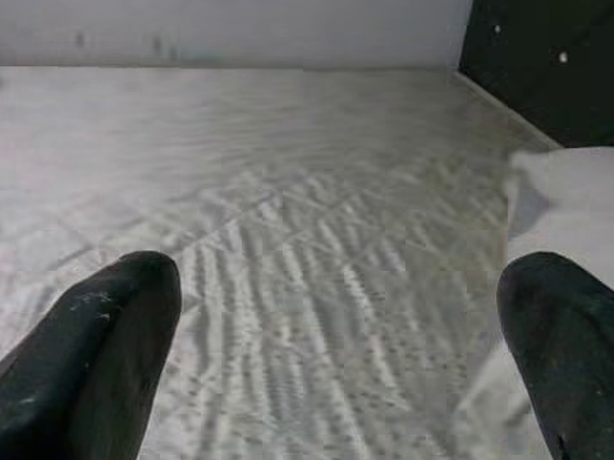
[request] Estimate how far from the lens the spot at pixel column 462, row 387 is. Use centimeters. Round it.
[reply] 55 centimeters
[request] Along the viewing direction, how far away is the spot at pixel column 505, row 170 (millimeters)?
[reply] 994 millimeters
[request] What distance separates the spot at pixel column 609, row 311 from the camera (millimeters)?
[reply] 71 millimeters
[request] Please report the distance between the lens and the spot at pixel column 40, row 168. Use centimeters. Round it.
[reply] 86 centimeters
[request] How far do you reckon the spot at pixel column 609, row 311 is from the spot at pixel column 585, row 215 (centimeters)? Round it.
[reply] 58 centimeters
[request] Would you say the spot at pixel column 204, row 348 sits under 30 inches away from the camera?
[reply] yes
